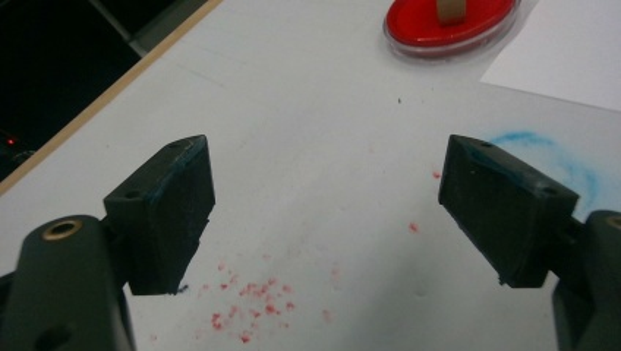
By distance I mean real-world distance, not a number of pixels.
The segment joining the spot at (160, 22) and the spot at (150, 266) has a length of 1.786 m.
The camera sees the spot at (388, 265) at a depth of 0.138 m.
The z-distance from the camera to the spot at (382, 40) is 0.228 m.
